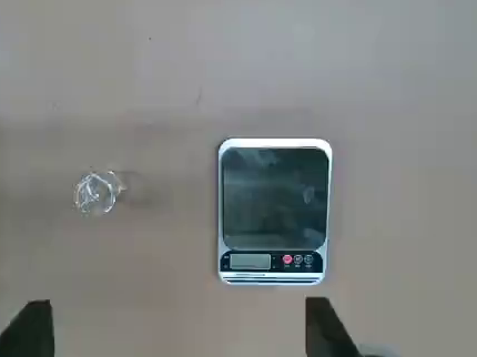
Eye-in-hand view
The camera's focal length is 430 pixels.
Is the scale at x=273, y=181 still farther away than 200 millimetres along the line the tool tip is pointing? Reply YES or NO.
YES

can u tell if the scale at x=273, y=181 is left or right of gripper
Right

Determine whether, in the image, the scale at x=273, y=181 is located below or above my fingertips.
Above

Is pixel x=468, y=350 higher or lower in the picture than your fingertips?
Lower

